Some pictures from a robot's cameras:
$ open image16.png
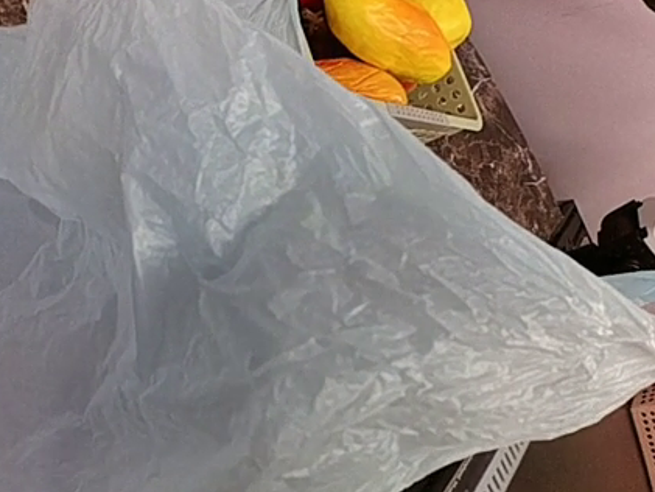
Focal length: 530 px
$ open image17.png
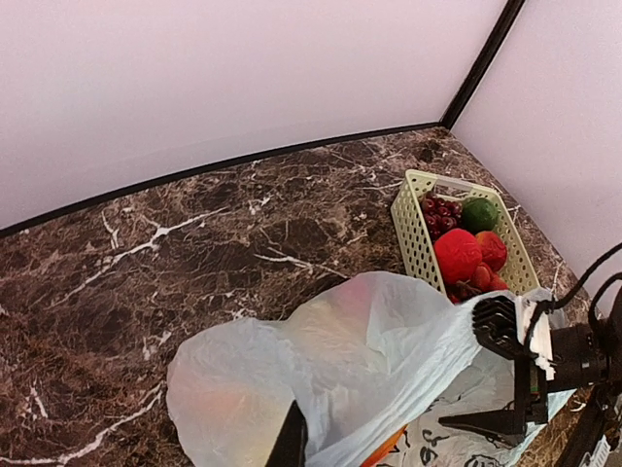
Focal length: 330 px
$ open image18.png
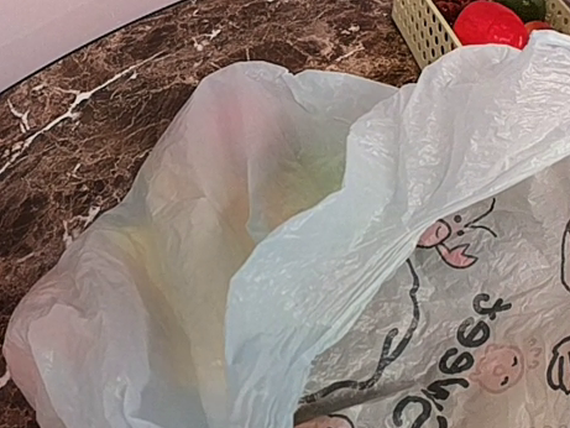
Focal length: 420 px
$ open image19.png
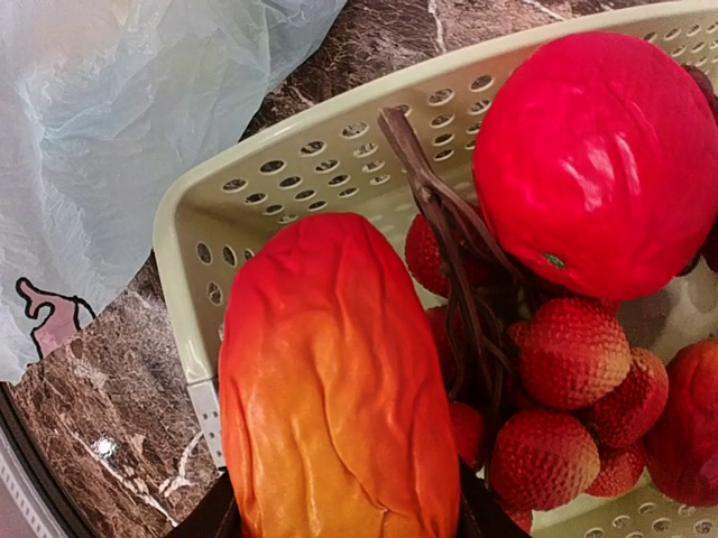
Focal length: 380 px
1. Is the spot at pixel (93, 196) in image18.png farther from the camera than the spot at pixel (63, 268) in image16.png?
Yep.
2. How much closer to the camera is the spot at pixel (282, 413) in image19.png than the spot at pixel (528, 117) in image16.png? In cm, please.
73.9 cm.
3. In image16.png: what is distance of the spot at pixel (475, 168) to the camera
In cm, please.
Approx. 60.1 cm.
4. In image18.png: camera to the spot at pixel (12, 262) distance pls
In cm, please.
Approx. 29.8 cm.
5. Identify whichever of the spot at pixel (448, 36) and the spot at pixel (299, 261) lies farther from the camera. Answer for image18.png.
The spot at pixel (448, 36).
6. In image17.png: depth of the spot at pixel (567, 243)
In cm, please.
Approx. 66.3 cm.
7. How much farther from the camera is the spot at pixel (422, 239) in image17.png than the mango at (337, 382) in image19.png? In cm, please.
37.1 cm.
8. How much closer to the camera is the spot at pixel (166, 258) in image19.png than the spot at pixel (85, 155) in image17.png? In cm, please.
27.4 cm.
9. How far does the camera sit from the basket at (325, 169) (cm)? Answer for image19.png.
Approx. 13.3 cm.
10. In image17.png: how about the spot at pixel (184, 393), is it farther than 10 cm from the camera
Yep.
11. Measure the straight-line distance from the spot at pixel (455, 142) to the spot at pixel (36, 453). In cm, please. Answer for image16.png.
Approx. 51.7 cm.
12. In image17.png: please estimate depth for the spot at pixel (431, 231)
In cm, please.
Approx. 47.2 cm.
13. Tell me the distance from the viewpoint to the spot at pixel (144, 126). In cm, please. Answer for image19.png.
Approx. 12.0 cm.
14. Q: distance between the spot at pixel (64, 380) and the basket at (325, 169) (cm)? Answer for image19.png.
Approx. 26.5 cm.
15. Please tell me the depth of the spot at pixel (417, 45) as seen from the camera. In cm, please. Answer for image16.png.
Approx. 35.6 cm.
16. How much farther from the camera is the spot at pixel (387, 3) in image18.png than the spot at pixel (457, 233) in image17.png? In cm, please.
8.3 cm.
